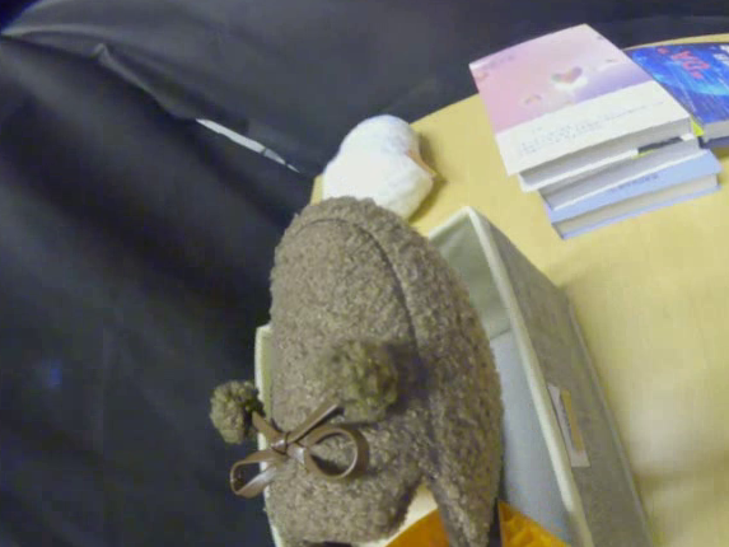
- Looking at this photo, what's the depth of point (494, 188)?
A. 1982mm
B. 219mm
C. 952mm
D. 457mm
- D
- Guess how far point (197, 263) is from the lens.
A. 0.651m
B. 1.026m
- A
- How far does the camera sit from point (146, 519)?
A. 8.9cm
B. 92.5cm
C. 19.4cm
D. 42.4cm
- D
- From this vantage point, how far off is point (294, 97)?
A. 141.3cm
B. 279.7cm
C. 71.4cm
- C
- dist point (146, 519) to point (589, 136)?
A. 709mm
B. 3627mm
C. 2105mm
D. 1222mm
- A
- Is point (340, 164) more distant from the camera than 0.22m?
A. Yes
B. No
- A
